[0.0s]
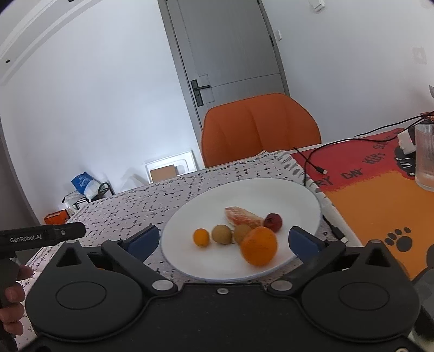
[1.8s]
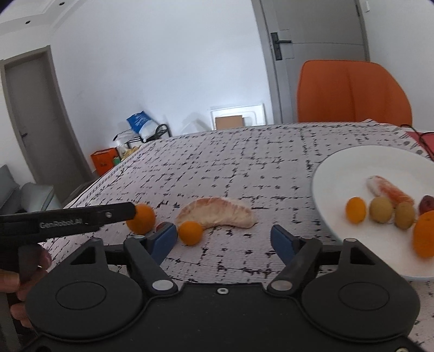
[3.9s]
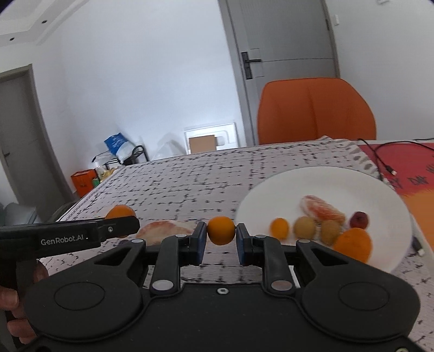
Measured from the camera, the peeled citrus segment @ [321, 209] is 21.5 cm away.
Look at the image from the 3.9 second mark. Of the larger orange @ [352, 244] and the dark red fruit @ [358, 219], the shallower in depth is the larger orange.
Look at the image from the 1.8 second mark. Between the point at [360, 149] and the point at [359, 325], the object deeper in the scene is the point at [360, 149].
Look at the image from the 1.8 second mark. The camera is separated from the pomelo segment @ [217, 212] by 21.7 cm.
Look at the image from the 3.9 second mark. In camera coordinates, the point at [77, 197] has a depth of 221.4 cm.
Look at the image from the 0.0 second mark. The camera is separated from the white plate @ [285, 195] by 28.3 cm.
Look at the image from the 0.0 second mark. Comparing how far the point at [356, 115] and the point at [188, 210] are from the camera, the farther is the point at [356, 115].
